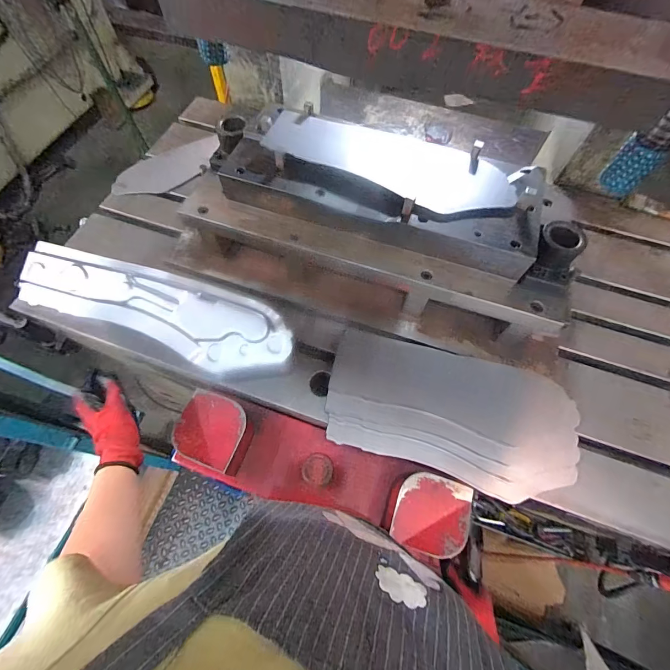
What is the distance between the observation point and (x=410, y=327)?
2.276ft

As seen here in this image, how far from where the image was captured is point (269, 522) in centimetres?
30.3

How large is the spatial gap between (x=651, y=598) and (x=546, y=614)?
385mm

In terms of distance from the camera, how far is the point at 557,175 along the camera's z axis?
939 millimetres

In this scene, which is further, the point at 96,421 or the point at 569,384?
the point at 569,384

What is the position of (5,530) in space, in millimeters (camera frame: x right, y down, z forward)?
(-866, 515, 887)

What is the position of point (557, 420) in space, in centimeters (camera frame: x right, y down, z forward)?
(40.5, 15.6, 61.4)

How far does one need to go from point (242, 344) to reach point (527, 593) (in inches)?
68.64

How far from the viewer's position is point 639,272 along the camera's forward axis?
821 millimetres

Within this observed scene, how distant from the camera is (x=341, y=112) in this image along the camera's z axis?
147.3 cm

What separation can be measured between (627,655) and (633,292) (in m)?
1.533

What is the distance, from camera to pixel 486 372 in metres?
0.676

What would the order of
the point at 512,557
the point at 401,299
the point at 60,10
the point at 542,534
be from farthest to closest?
the point at 60,10, the point at 512,557, the point at 542,534, the point at 401,299

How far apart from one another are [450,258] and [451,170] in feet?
0.563

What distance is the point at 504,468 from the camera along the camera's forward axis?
0.604 metres

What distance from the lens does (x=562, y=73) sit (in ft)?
1.057

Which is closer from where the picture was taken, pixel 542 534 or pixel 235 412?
pixel 235 412

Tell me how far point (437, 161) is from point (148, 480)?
1.586 m

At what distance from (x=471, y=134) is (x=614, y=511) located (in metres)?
1.469

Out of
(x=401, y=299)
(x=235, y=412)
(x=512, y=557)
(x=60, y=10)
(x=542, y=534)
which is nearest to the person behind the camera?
(x=235, y=412)

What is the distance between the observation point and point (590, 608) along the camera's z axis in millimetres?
1462

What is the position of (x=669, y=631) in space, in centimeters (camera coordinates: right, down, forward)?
(122.8, 108.6, 123.9)

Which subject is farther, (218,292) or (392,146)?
(392,146)
